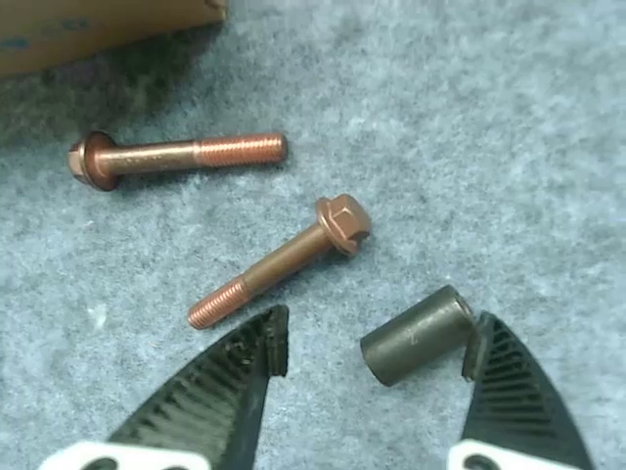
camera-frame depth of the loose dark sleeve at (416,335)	13 centimeters
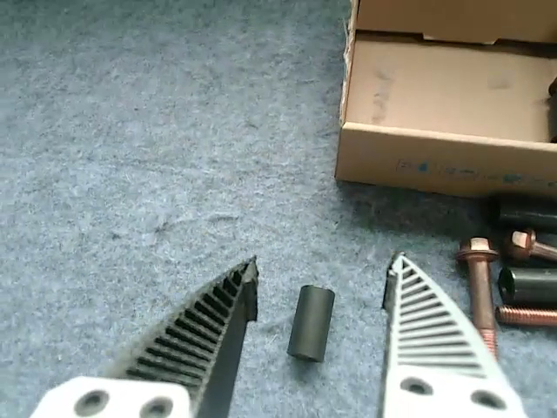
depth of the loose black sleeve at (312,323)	19 centimeters
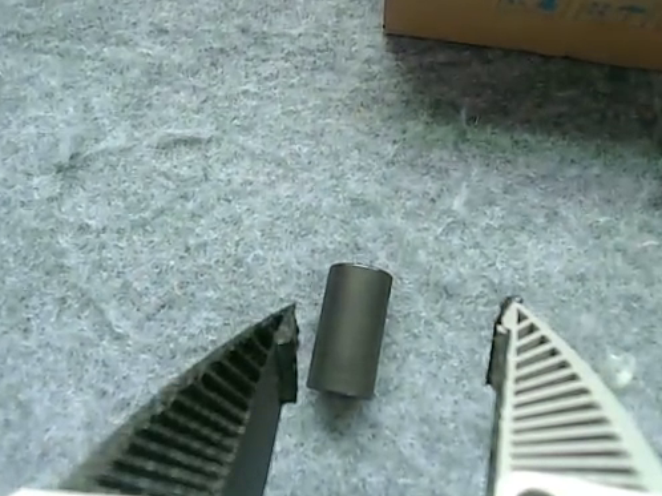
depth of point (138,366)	17 centimeters
